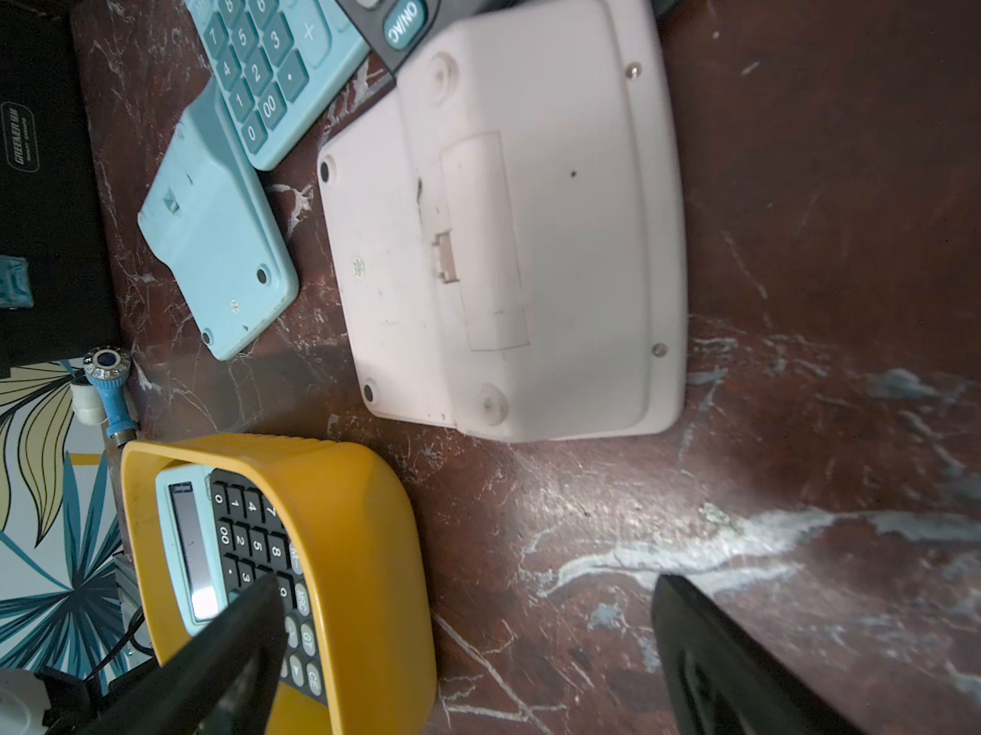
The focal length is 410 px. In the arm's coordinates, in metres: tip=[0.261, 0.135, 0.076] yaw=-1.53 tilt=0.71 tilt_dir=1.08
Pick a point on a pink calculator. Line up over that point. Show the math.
Pink calculator: pixel (512, 223)
Where the gripper would land: (583, 491)
Offset right in the image ≈ -0.009 m
Offset up in the image ≈ 0.083 m
Image right, in the arm's axes = (cos(yaw), sin(yaw)) = (cos(-1.53), sin(-1.53)) = (0.041, -0.999)
Image up, in the arm's axes = (-sin(yaw), cos(yaw)) = (0.999, 0.041)
Move = offset right * image right + offset up * image up = -0.009 * (0.041, -0.999) + 0.083 * (0.999, 0.041) = (0.083, 0.012) m
Target = tip + move = (0.261, 0.135) + (0.083, 0.012) = (0.344, 0.147) m
Length of the move = sqrt(0.083^2 + 0.012^2) = 0.084 m
Lined up before moving (within 0.02 m)? 0.084 >= 0.02, so no
